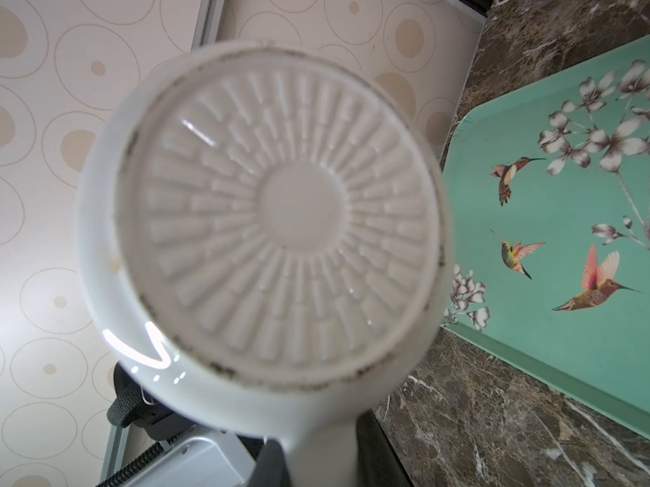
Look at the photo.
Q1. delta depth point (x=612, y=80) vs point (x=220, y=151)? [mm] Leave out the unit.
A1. 236

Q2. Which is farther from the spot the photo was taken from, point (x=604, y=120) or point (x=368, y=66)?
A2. point (x=368, y=66)

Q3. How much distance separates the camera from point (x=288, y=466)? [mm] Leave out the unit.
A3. 67

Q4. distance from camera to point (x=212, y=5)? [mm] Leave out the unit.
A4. 436

